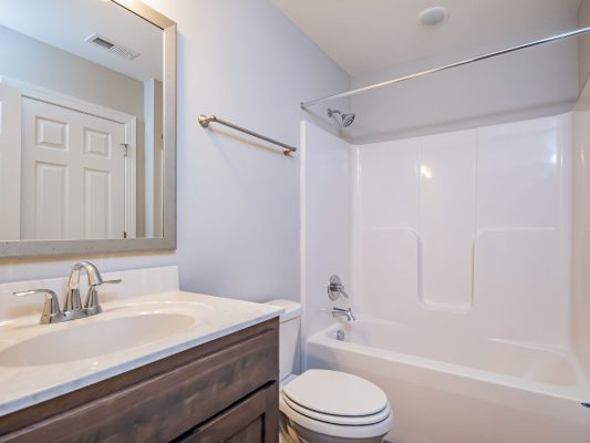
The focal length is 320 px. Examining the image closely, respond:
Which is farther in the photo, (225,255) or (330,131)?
(330,131)

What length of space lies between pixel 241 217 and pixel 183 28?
2.80 feet

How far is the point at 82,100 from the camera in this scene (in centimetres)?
106

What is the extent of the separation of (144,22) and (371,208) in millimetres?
1880

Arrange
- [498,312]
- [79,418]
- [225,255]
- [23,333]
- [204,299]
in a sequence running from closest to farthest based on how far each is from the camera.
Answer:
[79,418] < [23,333] < [204,299] < [225,255] < [498,312]

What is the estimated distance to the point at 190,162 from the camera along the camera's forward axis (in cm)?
136

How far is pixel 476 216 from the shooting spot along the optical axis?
6.94 feet

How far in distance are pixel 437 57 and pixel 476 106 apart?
48 cm

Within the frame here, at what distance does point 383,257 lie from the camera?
2.45 metres

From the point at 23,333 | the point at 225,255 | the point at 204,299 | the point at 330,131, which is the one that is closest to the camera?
the point at 23,333

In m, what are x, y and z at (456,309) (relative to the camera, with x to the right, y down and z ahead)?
(1.12, 0.61, 2.15)

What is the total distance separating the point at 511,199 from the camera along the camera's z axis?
6.59ft

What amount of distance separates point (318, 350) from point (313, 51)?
1957 millimetres

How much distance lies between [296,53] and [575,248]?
6.67 feet

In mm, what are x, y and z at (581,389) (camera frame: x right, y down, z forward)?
(1212, 708, 1299)

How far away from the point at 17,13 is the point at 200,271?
1014mm

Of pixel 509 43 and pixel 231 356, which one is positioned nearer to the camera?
pixel 231 356

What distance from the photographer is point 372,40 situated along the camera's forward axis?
215 centimetres

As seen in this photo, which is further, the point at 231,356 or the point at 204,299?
the point at 204,299

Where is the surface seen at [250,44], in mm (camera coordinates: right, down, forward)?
(-230, -924, 1668)

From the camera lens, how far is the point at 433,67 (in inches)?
91.7

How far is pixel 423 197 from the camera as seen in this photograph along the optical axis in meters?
2.31

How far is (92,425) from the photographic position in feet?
1.85
